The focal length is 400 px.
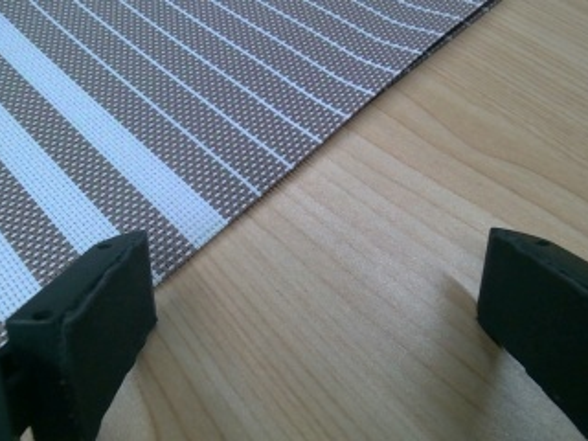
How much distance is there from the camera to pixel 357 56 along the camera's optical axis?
0.538ft

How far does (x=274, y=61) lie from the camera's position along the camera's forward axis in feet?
0.53

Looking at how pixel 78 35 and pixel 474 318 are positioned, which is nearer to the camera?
pixel 474 318

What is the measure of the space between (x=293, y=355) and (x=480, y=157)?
0.09m

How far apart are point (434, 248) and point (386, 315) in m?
0.03

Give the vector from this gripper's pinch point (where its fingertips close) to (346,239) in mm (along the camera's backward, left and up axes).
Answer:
(-12, -11, 0)

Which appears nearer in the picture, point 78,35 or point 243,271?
point 243,271

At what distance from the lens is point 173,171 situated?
0.447ft

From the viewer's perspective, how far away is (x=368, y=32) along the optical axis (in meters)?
0.17

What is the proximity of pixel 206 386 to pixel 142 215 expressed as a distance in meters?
0.06

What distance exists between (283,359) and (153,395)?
3.5 centimetres

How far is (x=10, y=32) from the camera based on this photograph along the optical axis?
0.17 metres

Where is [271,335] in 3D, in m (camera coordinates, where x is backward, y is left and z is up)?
(-0.110, 0.006, -0.032)

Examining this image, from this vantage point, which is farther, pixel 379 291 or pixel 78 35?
pixel 78 35

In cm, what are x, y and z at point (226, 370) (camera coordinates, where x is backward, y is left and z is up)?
(-10.6, 1.8, -4.0)

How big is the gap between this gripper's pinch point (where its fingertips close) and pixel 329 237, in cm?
1.4

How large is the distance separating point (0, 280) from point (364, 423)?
113 mm

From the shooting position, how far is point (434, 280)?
0.12m

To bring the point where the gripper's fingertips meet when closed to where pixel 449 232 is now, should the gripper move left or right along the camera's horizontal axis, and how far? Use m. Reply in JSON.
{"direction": "right", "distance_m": 0.043}

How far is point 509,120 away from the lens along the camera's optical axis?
0.482 feet

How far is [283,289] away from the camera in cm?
11.6

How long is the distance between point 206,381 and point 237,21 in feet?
0.48

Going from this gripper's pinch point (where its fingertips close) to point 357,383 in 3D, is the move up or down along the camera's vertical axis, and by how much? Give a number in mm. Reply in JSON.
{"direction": "down", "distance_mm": 36}

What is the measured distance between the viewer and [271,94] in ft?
0.50

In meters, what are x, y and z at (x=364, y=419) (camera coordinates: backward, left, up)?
(-0.100, -0.018, -0.050)
